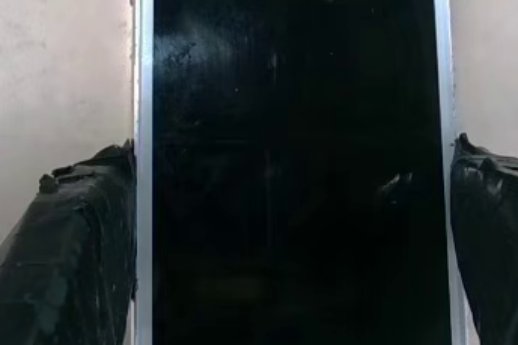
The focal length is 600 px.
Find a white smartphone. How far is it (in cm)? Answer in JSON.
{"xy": [301, 344], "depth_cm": 9.4}
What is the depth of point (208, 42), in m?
0.100
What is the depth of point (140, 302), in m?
0.093
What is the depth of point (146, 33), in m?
0.099
